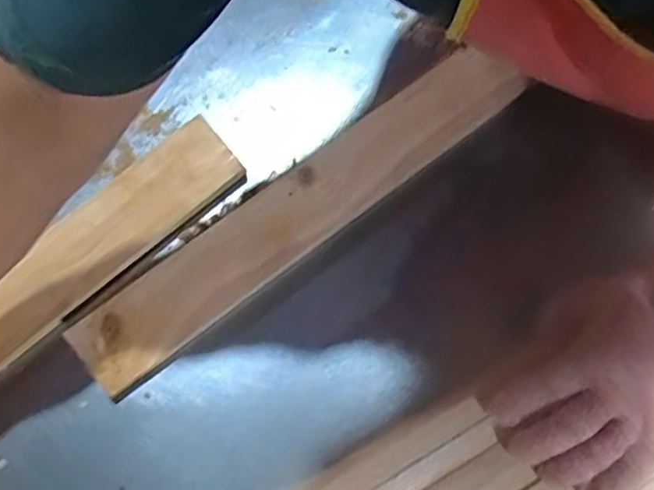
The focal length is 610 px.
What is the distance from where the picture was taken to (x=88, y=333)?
20.14 inches

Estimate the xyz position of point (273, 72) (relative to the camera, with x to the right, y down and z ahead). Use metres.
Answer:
(-0.054, -0.172, 0.604)

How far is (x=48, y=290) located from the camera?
520 millimetres

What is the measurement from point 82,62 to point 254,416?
343 mm

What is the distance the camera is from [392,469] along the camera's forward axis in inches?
17.33

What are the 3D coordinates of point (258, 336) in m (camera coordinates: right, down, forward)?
(-0.061, 0.081, 0.534)

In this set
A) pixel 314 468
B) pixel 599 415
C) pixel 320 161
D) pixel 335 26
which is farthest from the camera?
pixel 335 26

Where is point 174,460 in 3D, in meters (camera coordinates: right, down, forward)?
(-0.129, 0.182, 0.507)

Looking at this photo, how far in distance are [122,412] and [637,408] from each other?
397 mm

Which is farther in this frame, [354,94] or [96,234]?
[354,94]

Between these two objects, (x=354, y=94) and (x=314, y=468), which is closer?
(x=314, y=468)

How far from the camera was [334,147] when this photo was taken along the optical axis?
56.1 cm

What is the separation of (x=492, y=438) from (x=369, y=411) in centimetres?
10.8

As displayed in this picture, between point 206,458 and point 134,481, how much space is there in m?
0.063

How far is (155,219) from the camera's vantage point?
538mm

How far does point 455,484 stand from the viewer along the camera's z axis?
1.438 ft

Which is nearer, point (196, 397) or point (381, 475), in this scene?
point (381, 475)

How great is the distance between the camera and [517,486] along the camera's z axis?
0.439m

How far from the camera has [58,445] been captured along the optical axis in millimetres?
504

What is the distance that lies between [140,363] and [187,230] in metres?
0.127

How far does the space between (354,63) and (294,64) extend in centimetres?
6.0

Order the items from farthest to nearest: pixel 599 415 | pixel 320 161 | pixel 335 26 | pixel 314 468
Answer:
1. pixel 335 26
2. pixel 320 161
3. pixel 314 468
4. pixel 599 415

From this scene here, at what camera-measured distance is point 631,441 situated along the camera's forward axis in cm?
41.6
